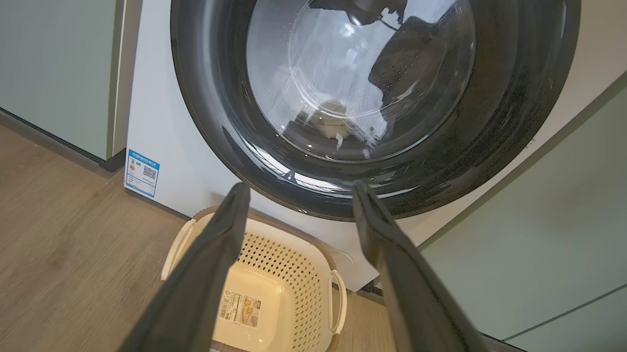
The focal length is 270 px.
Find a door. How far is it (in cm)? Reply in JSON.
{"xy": [210, 96], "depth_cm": 39.8}
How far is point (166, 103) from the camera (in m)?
0.446
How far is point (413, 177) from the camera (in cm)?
40.6
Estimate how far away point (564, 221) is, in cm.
42.5
